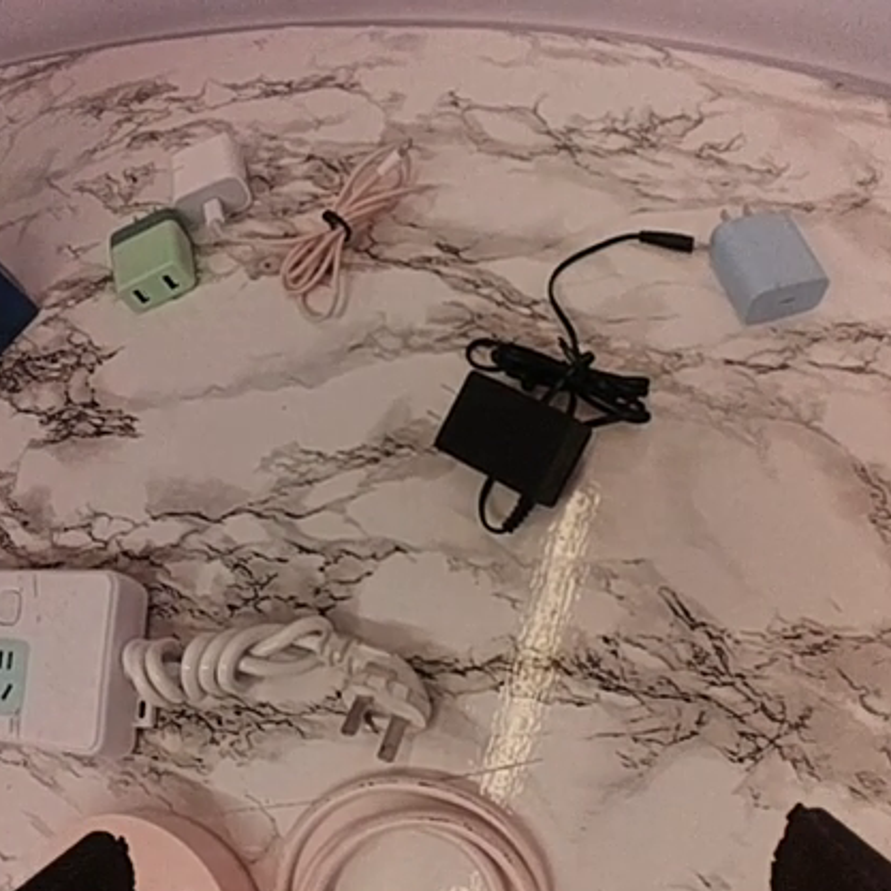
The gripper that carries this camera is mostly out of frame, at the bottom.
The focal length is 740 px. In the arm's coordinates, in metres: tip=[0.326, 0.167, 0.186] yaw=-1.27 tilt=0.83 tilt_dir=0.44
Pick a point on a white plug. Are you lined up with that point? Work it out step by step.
White plug: pixel (210, 169)
Spot straight below the gripper: (515, 814)
Offset right in the picture ~ -0.147 m
Offset up in the picture ~ 0.320 m
Picture right, in the arm's axes = (cos(yaw), sin(yaw)) = (cos(-1.27), sin(-1.27)) = (0.296, -0.955)
Picture up, in the arm's axes = (-sin(yaw), cos(yaw)) = (0.955, 0.296)
Move = offset right * picture right + offset up * picture up = -0.147 * (0.296, -0.955) + 0.320 * (0.955, 0.296) = (0.262, 0.235) m
Goal = tip + move = (0.326, 0.167) + (0.262, 0.235) = (0.588, 0.402) m
Length of the move = sqrt(0.262**2 + 0.235**2) = 0.352 m
Lined up (within 0.02 m)? 0.352 >= 0.02, so no
